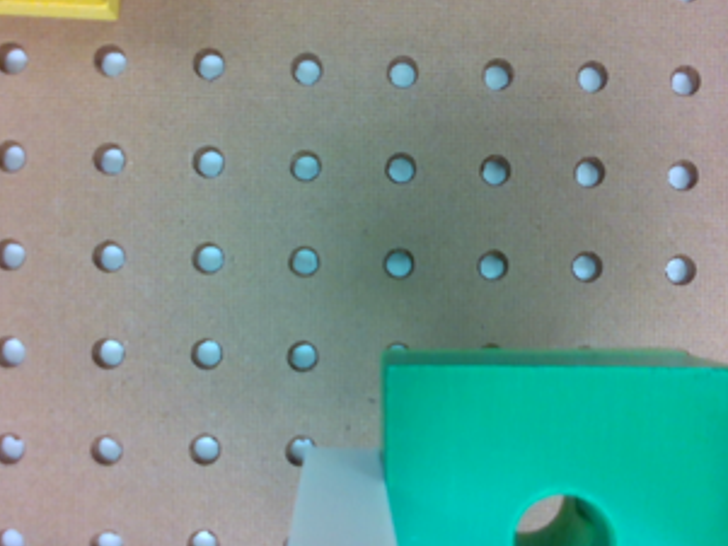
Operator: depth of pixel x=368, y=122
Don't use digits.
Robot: eight inches
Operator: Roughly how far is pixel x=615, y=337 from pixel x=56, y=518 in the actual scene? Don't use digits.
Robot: six inches
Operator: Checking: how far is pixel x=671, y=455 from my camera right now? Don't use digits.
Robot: five inches
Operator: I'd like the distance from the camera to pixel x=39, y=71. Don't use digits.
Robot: eight inches
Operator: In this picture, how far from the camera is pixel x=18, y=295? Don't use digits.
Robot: eight inches
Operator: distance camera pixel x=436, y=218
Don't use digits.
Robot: eight inches
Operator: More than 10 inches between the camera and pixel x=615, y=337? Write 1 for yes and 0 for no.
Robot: 0
